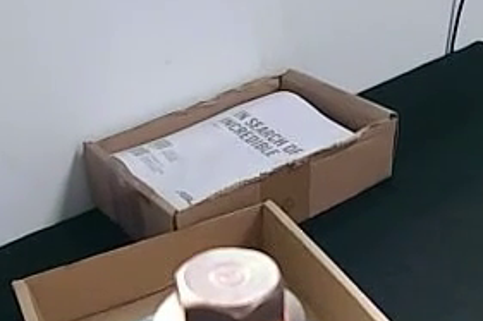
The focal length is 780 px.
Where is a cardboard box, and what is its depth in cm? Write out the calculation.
Position in the image: (308, 186)
Endpoints: (107, 214), (385, 109)
Apparent size = √((385 - 107)² + (214 - 109)²) = 297 px
Physical size ≈ 20.7 cm
Depth = focal length × physical size / apparent size = 780 × 20.7 / 297 = 54.4 cm
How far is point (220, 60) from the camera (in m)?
0.590
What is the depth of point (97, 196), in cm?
53.6
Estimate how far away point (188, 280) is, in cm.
10.8
